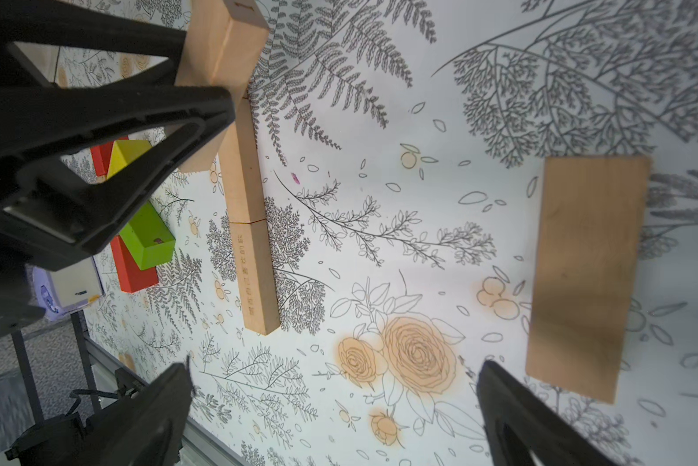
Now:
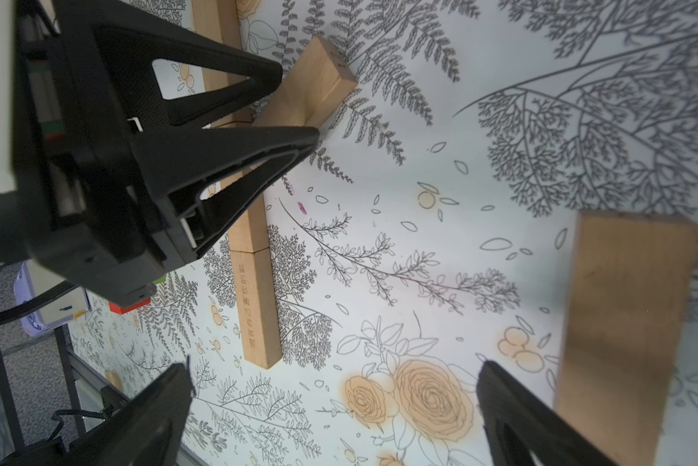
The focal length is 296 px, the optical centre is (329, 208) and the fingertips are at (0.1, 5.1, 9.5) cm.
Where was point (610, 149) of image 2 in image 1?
[574, 96]
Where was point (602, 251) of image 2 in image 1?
[566, 196]
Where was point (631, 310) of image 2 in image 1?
[593, 253]
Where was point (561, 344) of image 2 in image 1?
[533, 291]
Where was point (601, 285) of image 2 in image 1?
[567, 231]
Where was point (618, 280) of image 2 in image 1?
[581, 224]
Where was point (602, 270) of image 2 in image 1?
[565, 211]
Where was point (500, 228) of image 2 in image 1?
[476, 181]
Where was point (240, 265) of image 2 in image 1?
[238, 236]
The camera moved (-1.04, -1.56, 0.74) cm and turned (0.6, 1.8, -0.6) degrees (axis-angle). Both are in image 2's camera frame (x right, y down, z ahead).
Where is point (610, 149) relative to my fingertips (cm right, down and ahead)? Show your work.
In image 1: (574, 96)
Lens distortion: small
Corrected for the turn = (574, 96) rotated by (-0.6, -1.8, 0.6) degrees = (559, 105)
Parallax in x = 559 − 610 = -51 px
Pixels from centre = 559 − 329 = 230 px
Depth = (focal length × move right − pixels from centre × move ahead) ÷ parallax = (296 × (-1.04) − 230 × 0.74) ÷ (-51) = (-307.84 − 170.2) ÷ (-51) = -478.04 ÷ (-51) = 9.4 cm
Right of the camera = (x − centre x) × depth ÷ focal length = (610 − 329) × 9.4 ÷ 296 = 8.9 cm
Down from the camera = (y − centre y) × depth ÷ focal length = (149 − 208) × 9.4 ÷ 296 = -1.9 cm
From the fingertips = (right, down, depth) − fingertips = (8.9, -1.9, 9.4) − (0.1, 5.1, 9.5) = (8.8, -7.0, -0.1) cm
Between the fingers? no
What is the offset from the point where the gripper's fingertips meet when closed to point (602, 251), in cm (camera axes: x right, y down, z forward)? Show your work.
In image 1: (566, 196)
Lens distortion: small
Corrected for the turn = (566, 196) rotated by (-0.6, -1.8, 0.6) degrees = (551, 202)
Parallax in x = 551 − 602 = -51 px
Pixels from centre = 551 − 329 = 222 px
Depth = (focal length × move right − pixels from centre × move ahead) ÷ parallax = (296 × (-1.04) − 222 × 0.74) ÷ (-51) = (-307.84 − 164.28) ÷ (-51) = -472.12 ÷ (-51) = 9.3 cm
Right of the camera = (x − centre x) × depth ÷ focal length = (602 − 329) × 9.3 ÷ 296 = 8.6 cm
Down from the camera = (y − centre y) × depth ÷ focal length = (251 − 208) × 9.3 ÷ 296 = 1.4 cm
From the fingertips = (right, down, depth) − fingertips = (8.6, 1.4, 9.3) − (0.1, 5.1, 9.5) = (8.5, -3.7, -0.2) cm
Between the fingers? no
